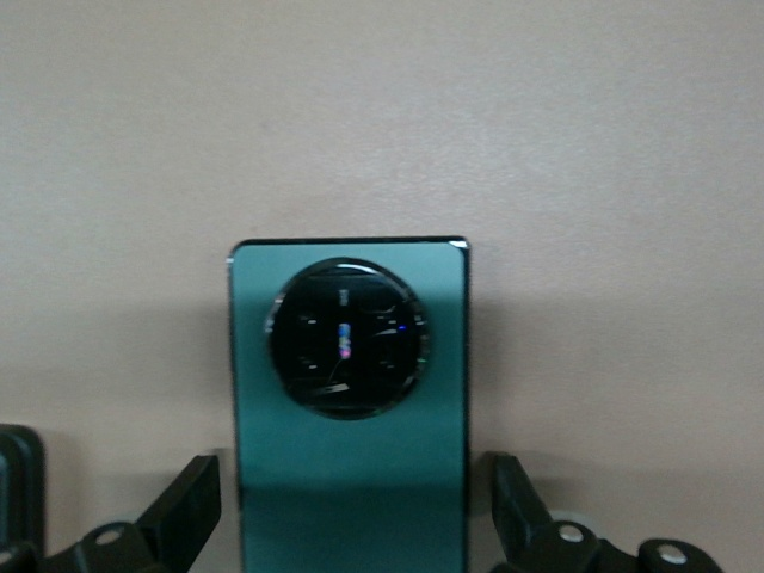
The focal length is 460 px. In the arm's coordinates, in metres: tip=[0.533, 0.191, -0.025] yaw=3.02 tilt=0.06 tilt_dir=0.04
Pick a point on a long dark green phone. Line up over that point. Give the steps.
Long dark green phone: pixel (349, 479)
Going straight down, the gripper lands at: (356, 466)
Gap right in the picture: about 0.001 m
Gap up in the picture: about 0.010 m (measured parallel to the ground, though from here the point appears below the landing spot)
Picture right, in the arm's axes = (cos(yaw), sin(yaw)) = (cos(3.02), sin(3.02)) = (-0.993, 0.121)
Picture up, in the arm's axes = (-sin(yaw), cos(yaw)) = (-0.121, -0.993)
Move = gap right * picture right + gap up * picture up = 0.001 * (-0.993, 0.121) + 0.010 * (-0.121, -0.993) = (-0.002, -0.010) m
Target = tip + move = (0.533, 0.191) + (-0.002, -0.010) = (0.531, 0.181) m
Length of the move = sqrt((-0.002)^2 + (-0.010)^2) = 0.010 m
Lined up before the move (within 0.02 m)? 0.010 < 0.02, so yes
